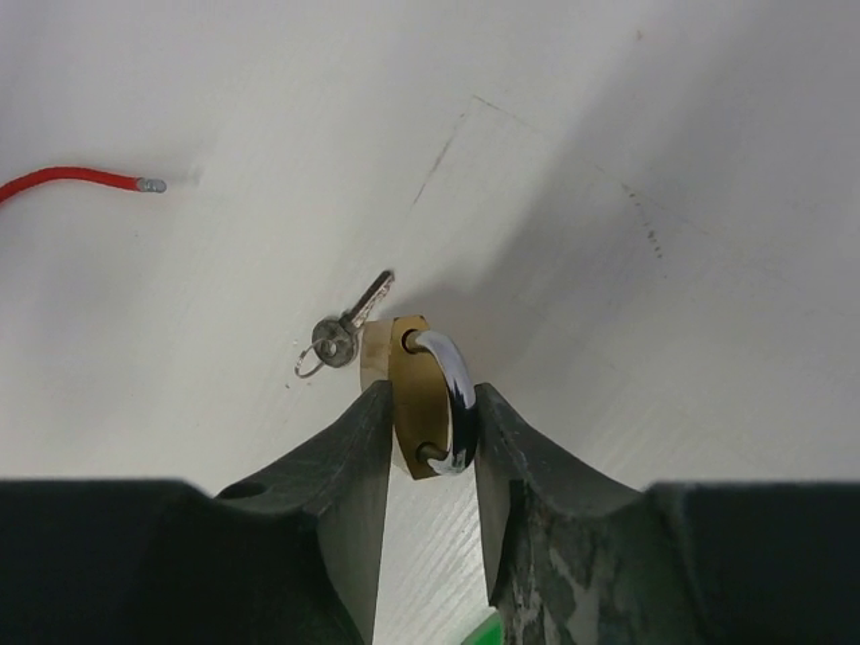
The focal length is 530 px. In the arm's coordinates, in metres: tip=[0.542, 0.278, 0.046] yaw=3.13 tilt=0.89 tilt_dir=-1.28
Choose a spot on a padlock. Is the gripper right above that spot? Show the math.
Padlock: at (407, 355)
Where the gripper would land: (437, 392)
Gap right in the picture ≈ -0.010 m
Gap up in the picture ≈ 0.010 m
Picture right, in the arm's axes = (cos(yaw), sin(yaw)) = (cos(3.13), sin(3.13)) = (-1.000, 0.012)
Picture up, in the arm's axes = (-sin(yaw), cos(yaw)) = (-0.012, -1.000)
Move = gap right × picture right + gap up × picture up = -0.010 × (-1.000, 0.012) + 0.010 × (-0.012, -1.000) = (0.010, -0.010) m
New position = tip + move = (0.542, 0.278) + (0.010, -0.010) = (0.552, 0.268) m
Distance to move = √(0.010² + (-0.010)²) = 0.014 m
Lined up (within 0.02 m)? 0.014 < 0.02, so yes
